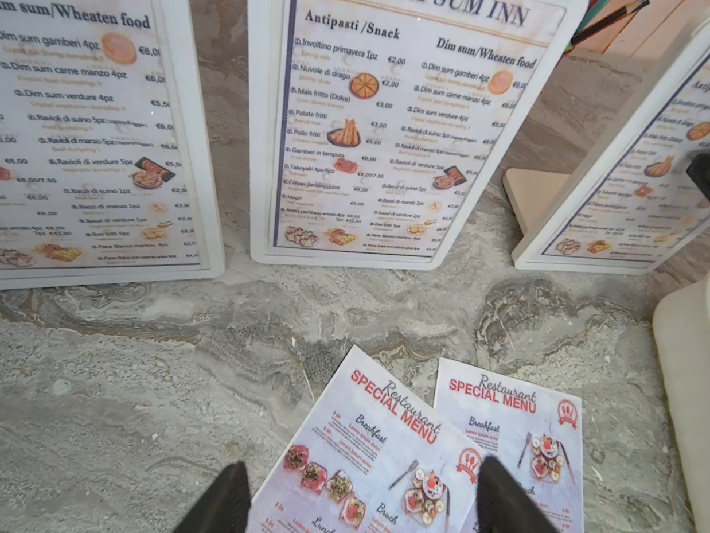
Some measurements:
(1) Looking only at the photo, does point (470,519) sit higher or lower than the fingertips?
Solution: lower
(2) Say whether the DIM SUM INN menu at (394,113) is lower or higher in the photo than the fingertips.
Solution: higher
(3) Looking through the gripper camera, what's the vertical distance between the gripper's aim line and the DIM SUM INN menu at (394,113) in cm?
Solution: up by 5.6 cm
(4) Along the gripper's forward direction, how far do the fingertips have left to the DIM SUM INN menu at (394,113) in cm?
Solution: approx. 17.6 cm
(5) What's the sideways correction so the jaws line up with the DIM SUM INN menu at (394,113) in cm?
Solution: right by 1.9 cm
